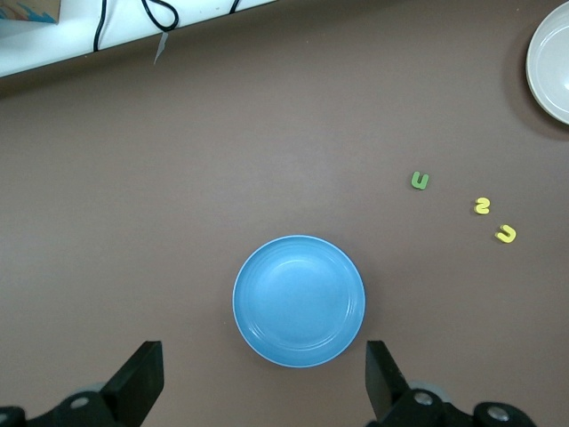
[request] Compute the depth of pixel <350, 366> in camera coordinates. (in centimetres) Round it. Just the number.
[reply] 53
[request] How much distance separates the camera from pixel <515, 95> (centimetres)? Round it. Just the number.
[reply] 53
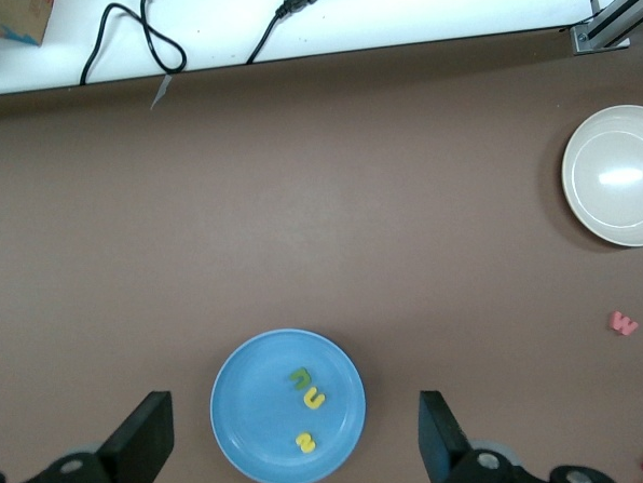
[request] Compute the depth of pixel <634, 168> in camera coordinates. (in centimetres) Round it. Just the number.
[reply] 59
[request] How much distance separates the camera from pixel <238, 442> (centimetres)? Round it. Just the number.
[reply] 54
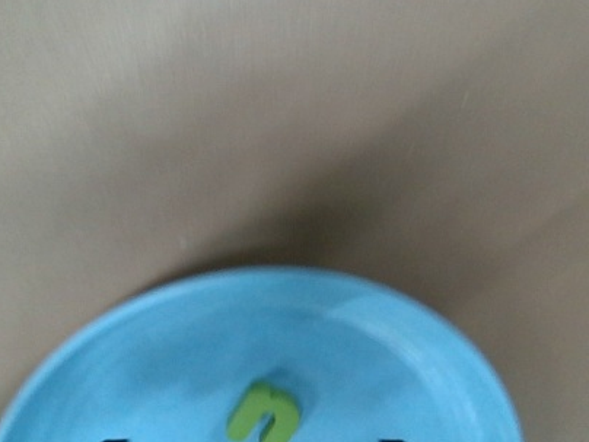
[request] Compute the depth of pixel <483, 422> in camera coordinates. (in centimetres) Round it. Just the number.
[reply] 21
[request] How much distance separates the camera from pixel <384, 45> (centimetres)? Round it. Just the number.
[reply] 19
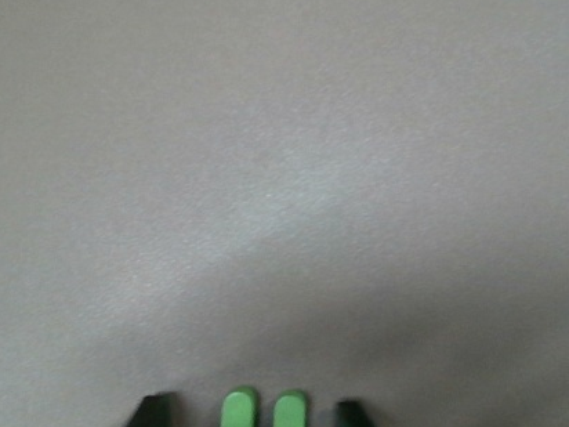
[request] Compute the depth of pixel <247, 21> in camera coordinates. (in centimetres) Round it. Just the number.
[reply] 17
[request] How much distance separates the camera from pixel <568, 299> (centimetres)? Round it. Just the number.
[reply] 15
